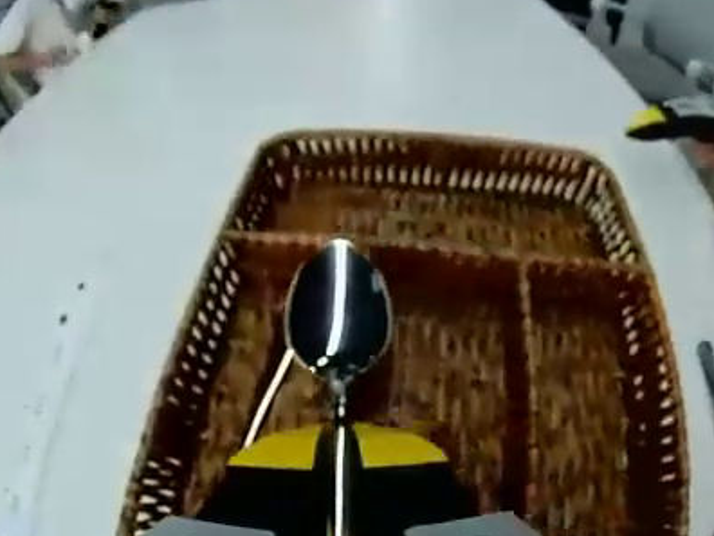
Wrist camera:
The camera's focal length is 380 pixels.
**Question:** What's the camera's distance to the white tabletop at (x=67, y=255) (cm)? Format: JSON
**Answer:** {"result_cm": 27.3}

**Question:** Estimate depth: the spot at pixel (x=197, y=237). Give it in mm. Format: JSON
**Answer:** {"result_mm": 273}

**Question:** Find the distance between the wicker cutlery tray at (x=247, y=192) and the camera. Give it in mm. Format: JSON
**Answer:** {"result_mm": 231}

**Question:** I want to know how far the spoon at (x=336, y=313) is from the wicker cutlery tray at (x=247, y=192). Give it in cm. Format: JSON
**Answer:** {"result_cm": 13.3}

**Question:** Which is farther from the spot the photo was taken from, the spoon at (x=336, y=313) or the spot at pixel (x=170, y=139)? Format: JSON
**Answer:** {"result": "spot at pixel (x=170, y=139)"}

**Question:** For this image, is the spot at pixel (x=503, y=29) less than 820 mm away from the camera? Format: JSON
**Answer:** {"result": true}

